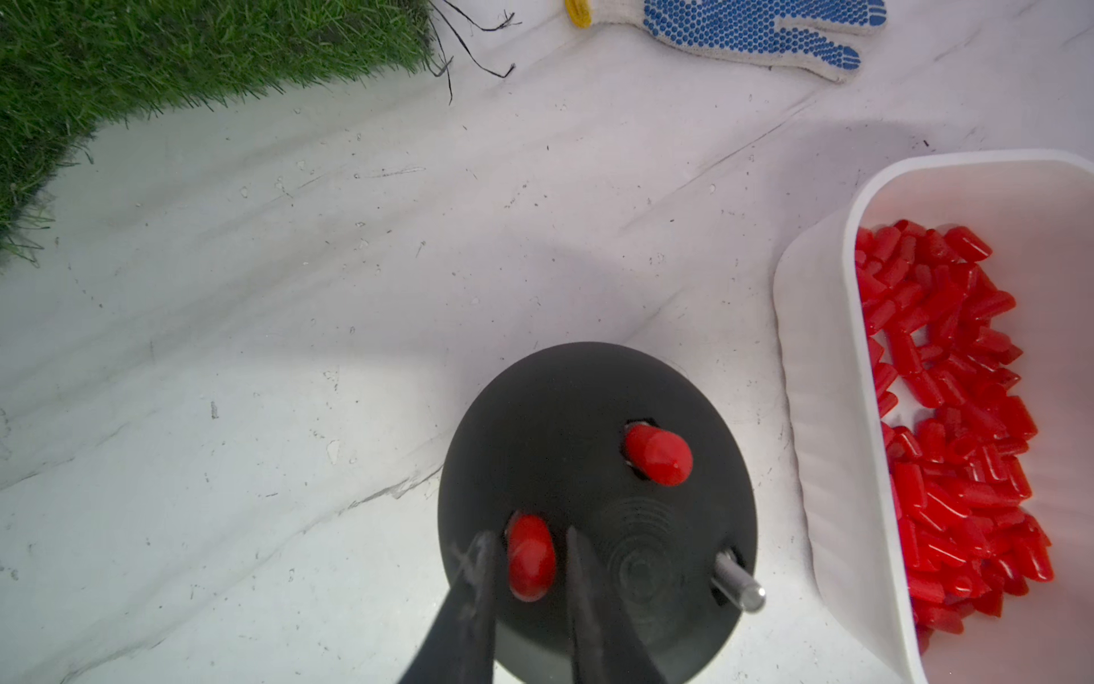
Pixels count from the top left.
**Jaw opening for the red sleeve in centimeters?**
I'd put it at 1.1 centimetres.

